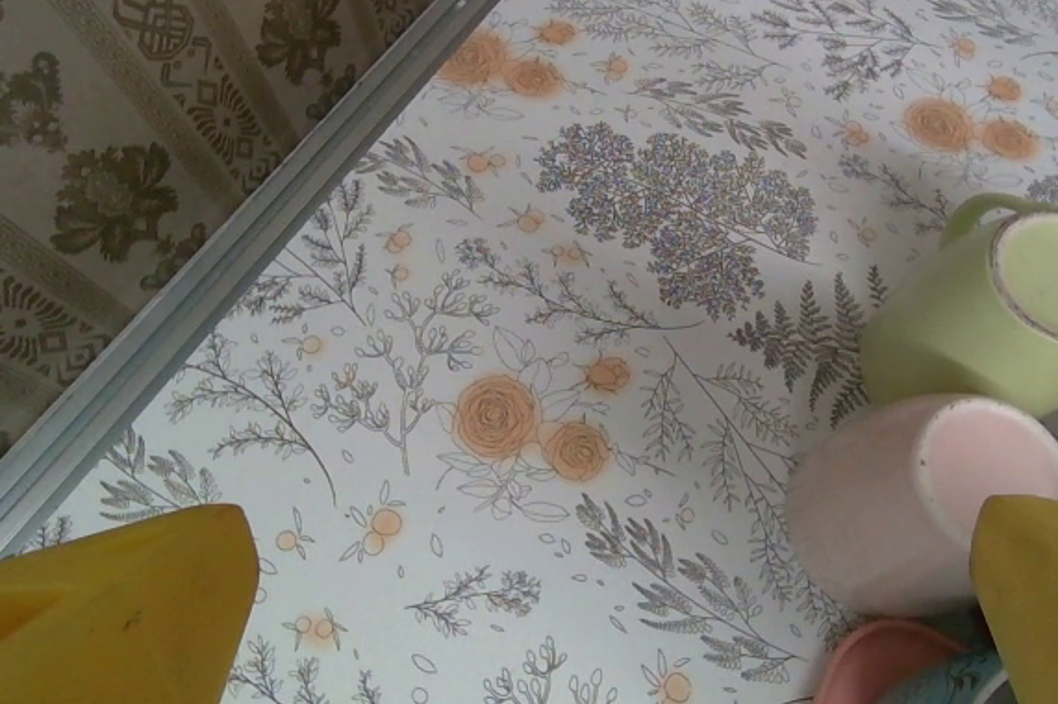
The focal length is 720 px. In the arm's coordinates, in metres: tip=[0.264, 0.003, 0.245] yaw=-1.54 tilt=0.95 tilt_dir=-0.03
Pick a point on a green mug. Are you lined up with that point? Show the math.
Green mug: pixel (1020, 314)
Spot straight below the gripper: (569, 617)
Gap right in the picture ≈ 0.158 m
Gap up in the picture ≈ 0.092 m
Picture right, in the arm's axes = (cos(yaw), sin(yaw)) = (cos(-1.54), sin(-1.54)) = (0.031, -1.000)
Picture up, in the arm's axes = (-sin(yaw), cos(yaw)) = (1.000, 0.031)
Move = gap right × picture right + gap up × picture up = 0.158 × (0.031, -1.000) + 0.092 × (1.000, 0.031) = (0.097, -0.155) m
New position = tip + move = (0.264, 0.003) + (0.097, -0.155) = (0.361, -0.152) m
Distance to move = √(0.097² + (-0.155)²) = 0.183 m
Lined up (within 0.02 m)? 0.183 ≥ 0.02, so no
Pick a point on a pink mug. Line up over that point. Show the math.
Pink mug: pixel (918, 501)
Spot straight below the gripper: (569, 617)
Gap right in the picture ≈ 0.108 m
Gap up in the picture ≈ 0.028 m
Picture right, in the arm's axes = (cos(yaw), sin(yaw)) = (cos(-1.54), sin(-1.54)) = (0.031, -1.000)
Picture up, in the arm's axes = (-sin(yaw), cos(yaw)) = (1.000, 0.031)
Move = gap right × picture right + gap up × picture up = 0.108 × (0.031, -1.000) + 0.028 × (1.000, 0.031) = (0.031, -0.107) m
New position = tip + move = (0.264, 0.003) + (0.031, -0.107) = (0.295, -0.104) m
Distance to move = √(0.031² + (-0.107)²) = 0.111 m
Lined up before the move (within 0.02 m)? 0.111 ≥ 0.02, so no
